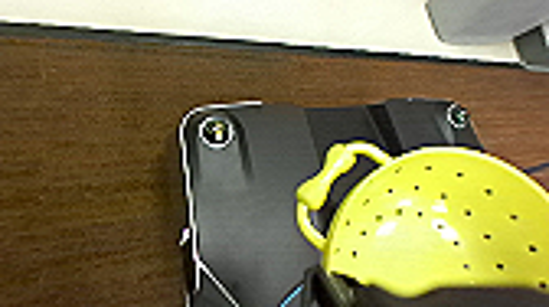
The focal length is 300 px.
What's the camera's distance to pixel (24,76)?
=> Roughly 66.1 cm.
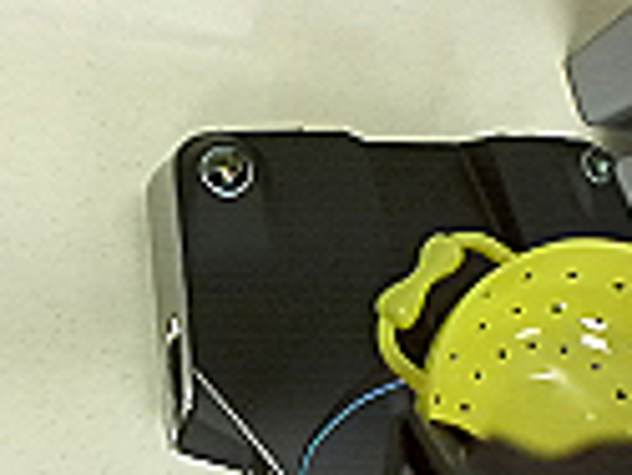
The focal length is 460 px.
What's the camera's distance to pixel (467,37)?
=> Roughly 99.2 cm.
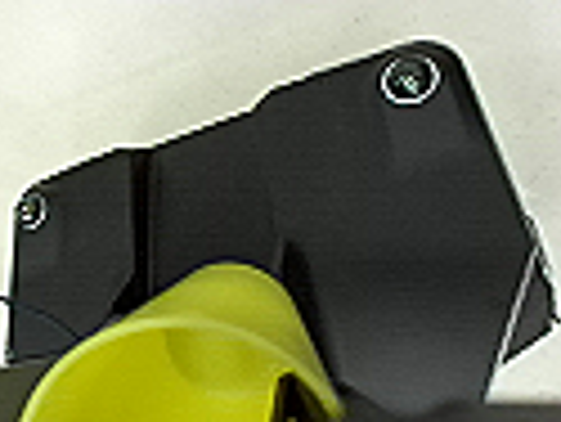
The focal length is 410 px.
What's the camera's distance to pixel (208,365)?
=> Roughly 16.1 cm.
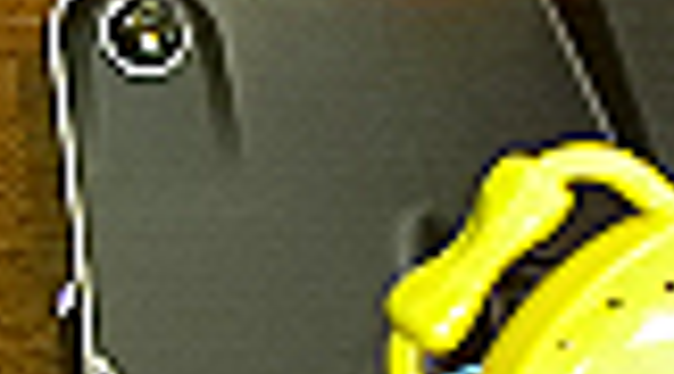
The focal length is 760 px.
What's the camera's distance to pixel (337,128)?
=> Roughly 49.6 cm.
